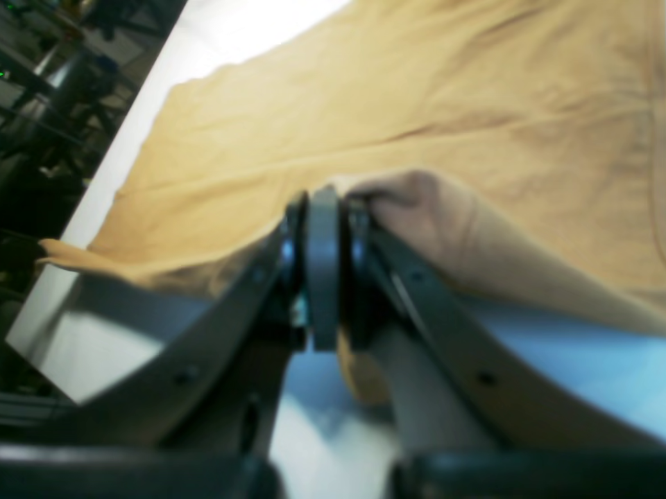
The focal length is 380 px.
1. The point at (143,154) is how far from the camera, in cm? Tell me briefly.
The depth of the point at (143,154) is 58.5cm.
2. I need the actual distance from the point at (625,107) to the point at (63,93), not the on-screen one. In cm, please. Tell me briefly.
The 3D distance between the point at (625,107) and the point at (63,93) comes to 103.8cm.
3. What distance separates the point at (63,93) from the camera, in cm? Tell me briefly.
Looking through the camera, the point at (63,93) is about 85.1cm away.
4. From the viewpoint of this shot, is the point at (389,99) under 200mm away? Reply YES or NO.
NO
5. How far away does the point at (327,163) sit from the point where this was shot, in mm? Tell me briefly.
The range from the camera to the point at (327,163) is 308mm.
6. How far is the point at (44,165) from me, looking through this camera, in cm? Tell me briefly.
From where the picture was taken, the point at (44,165) is about 84.4cm away.
